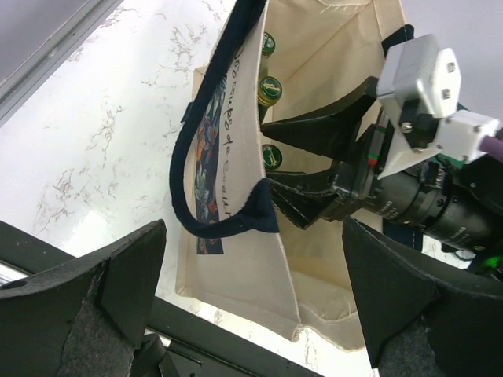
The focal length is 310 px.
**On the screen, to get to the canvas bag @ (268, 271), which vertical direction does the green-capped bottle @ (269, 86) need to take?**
down

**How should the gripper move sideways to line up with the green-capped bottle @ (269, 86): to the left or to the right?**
right

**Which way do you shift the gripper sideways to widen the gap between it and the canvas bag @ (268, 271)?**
left

